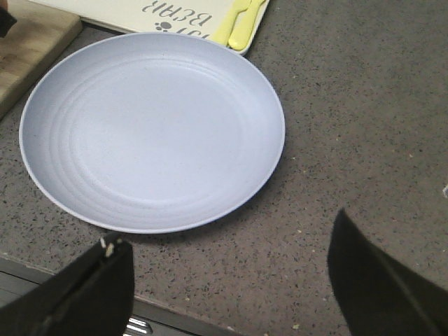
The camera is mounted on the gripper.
Q1. Distance and direction, both horizontal and vertical, from the gripper's aim to the yellow utensil located at (221, 35)? [cm]
A1. 0.6 to the left, then 6.5 up

Q2. Is the gripper going to be short of the yellow utensil located at (221, 35) even after moving 21 cm in the direction it points? Reply YES or NO.
A2. YES

